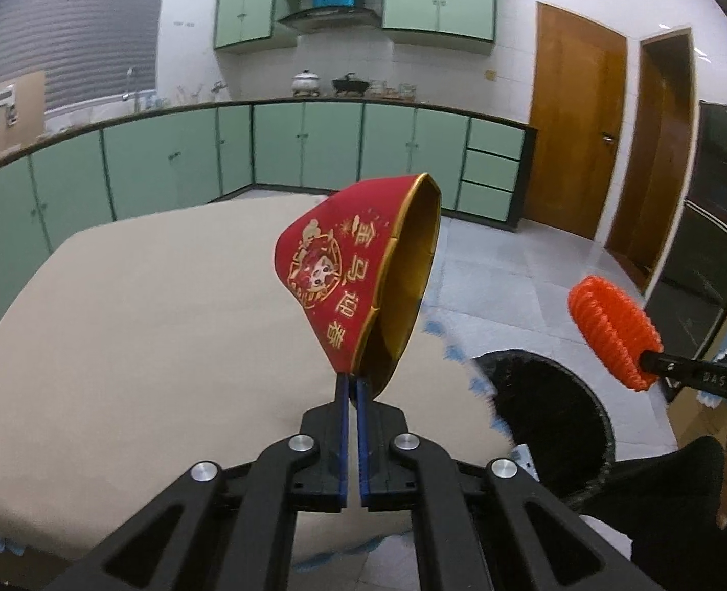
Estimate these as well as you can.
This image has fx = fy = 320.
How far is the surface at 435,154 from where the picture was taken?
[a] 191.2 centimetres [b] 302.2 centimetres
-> [a]
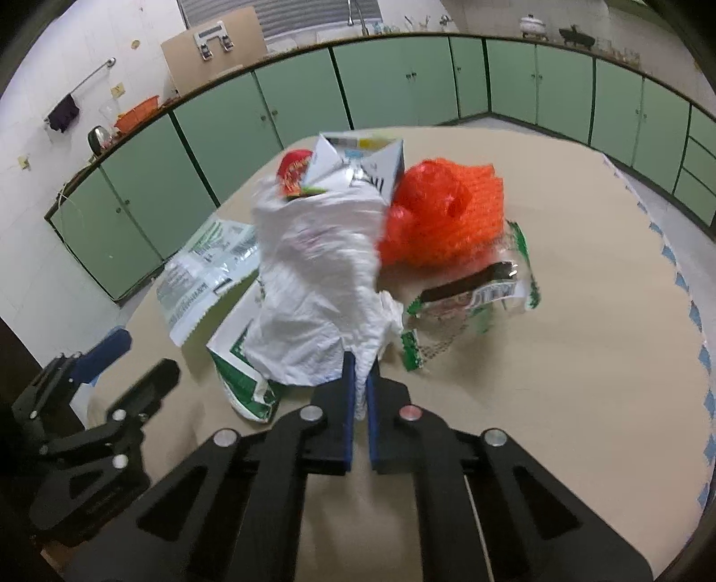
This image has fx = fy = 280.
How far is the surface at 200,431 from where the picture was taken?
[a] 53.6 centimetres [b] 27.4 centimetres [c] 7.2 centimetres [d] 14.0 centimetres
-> [d]
